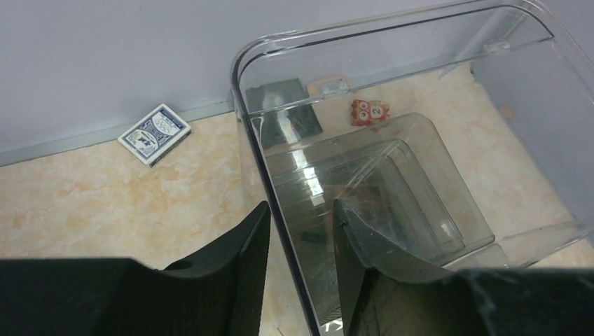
the surface at (563, 206)/the surface at (154, 230) farther from lens - The surface at (563, 206).
greater camera distance (the surface at (17, 221), the surface at (446, 120)) - The surface at (446, 120).
the surface at (505, 230) range from camera - 52 cm.
range to the surface at (399, 309) - 5 cm.
the surface at (76, 155) depth from viewpoint - 46 cm.
measured distance the surface at (505, 230) to the surface at (563, 206) - 14 cm.
